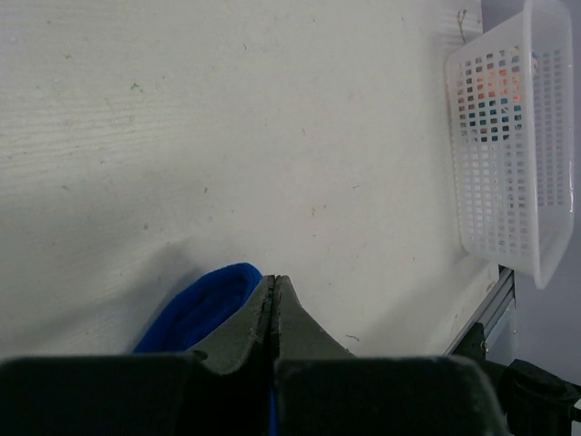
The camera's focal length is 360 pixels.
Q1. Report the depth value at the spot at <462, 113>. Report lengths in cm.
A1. approx. 45.9 centimetres

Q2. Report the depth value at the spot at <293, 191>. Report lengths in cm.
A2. approx. 28.1 centimetres

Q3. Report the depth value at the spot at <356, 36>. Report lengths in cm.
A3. approx. 33.1 centimetres

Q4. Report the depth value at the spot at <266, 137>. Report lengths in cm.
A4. approx. 25.9 centimetres

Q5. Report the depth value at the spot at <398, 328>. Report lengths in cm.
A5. approx. 40.4 centimetres

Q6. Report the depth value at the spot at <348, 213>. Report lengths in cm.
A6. approx. 33.1 centimetres

